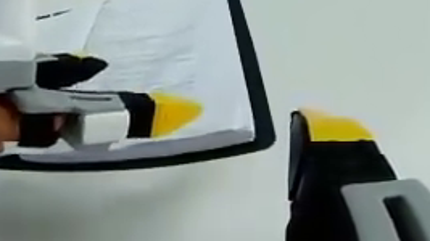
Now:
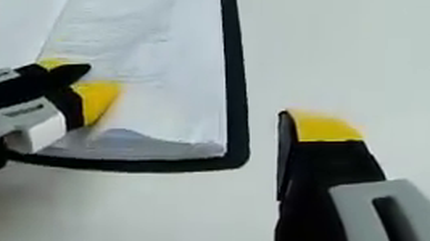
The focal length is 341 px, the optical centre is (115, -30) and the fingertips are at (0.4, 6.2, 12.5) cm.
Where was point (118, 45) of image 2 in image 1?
[146, 61]
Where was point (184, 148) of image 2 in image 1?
[215, 139]
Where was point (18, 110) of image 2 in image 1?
[79, 95]
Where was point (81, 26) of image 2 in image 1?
[107, 48]
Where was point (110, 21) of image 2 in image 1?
[134, 42]
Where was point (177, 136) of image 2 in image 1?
[208, 129]
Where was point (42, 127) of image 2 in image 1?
[102, 119]
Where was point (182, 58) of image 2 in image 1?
[206, 65]
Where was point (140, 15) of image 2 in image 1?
[163, 36]
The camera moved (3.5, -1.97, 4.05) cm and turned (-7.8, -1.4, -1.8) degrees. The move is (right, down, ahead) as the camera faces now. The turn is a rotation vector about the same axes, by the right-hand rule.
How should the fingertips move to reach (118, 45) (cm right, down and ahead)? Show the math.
Same point in image 1: (146, 61)
Lens distortion: small
With the camera's turn undone = (146, 61) rotated by (7.8, 1.4, 1.8) degrees = (151, 14)
Shift in x = 151 − 118 = 33 px
Pixels from centre = 151 − 115 = 36 px
Depth = (focal length × move right − pixels from centre × move ahead) ÷ shift = (341 × 3.5 − 36 × 4.05) ÷ 33 = (1193.5 − 145.8) ÷ 33 = 1047.7 ÷ 33 = 31.7 cm
Right of the camera ≈ 0.3 cm
Down from the camera ≈ 7.1 cm
Offset = (right, down, depth) − fingertips = (0.3, 7.1, 31.7) − (0.4, 6.2, 12.5) = (-0.1, 0.9, 19.2) cm
Between the fingers? no
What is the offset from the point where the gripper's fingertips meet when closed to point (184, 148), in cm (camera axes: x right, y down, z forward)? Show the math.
Same point in image 1: (215, 139)
Lens distortion: large, but it mostly cancels out here
With the camera's turn undone = (215, 139) rotated by (7.8, 1.4, 1.8) degrees = (214, 88)
Shift in y = 88 − 148 = -60 px
Pixels from centre = 88 − (-30) = 118 px
Depth = (focal length × move down − pixels from centre × move ahead) ÷ shift = (341 × (-1.97) − 118 × 4.05) ÷ (-60) = (-671.77 − 477.9) ÷ (-60) = -1149.67 ÷ (-60) = 19.2 cm
Right of the camera ≈ 4.4 cm
Down from the camera ≈ 11.3 cm
Offset = (right, down, depth) − fingertips = (4.4, 11.3, 19.2) − (0.4, 6.2, 12.5) = (4.0, 5.1, 6.7) cm
Between the fingers? no
